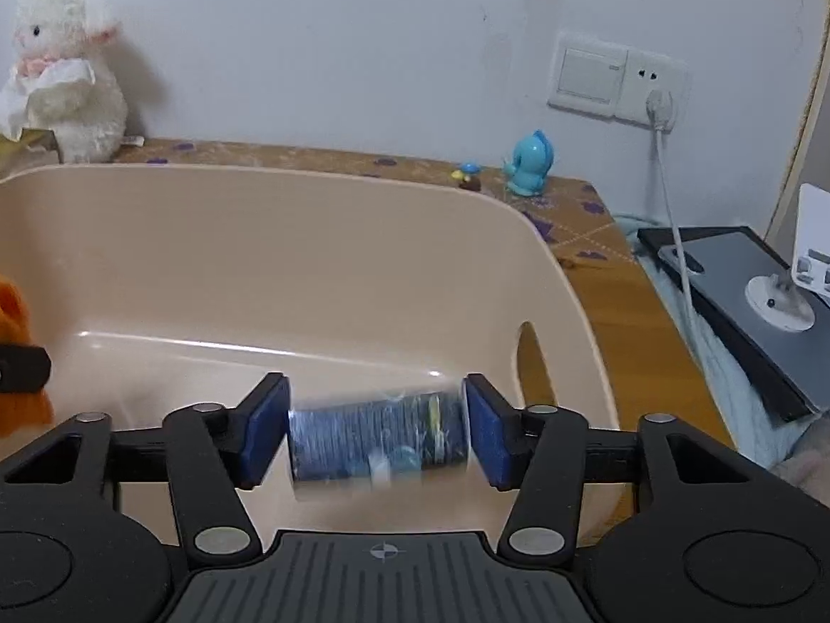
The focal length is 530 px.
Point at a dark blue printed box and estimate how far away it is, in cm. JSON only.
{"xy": [380, 440], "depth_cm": 12.4}
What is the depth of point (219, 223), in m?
0.280
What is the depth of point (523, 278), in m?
0.239
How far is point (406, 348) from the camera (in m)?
0.310
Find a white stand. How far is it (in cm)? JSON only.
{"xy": [772, 290], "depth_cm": 48.4}
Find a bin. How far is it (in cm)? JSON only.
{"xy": [244, 176], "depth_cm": 26.8}
